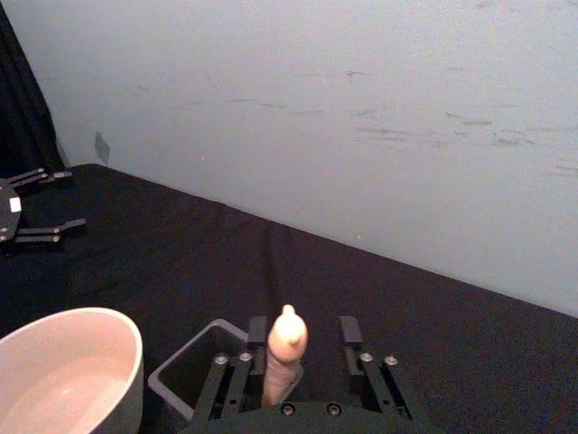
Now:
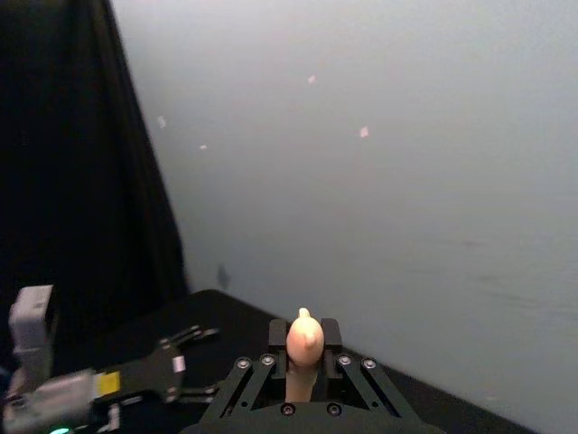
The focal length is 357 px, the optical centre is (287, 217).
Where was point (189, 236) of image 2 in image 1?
[56, 100]
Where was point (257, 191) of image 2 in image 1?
[129, 29]
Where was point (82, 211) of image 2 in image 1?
out of view
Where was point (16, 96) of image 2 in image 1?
out of view
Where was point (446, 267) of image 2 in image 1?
[328, 104]
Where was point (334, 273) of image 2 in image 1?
[218, 126]
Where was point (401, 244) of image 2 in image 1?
[285, 82]
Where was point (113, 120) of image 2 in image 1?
out of view
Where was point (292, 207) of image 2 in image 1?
[169, 48]
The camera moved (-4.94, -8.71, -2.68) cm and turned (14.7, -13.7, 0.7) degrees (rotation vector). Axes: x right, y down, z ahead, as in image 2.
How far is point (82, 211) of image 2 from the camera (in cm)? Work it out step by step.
Match in image 1: out of view, so can't triangulate
Depth by eye ~ 90.5 cm
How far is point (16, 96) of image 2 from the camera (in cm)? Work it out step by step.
Match in image 1: out of view, so can't triangulate
Depth by eye ~ 80.6 cm
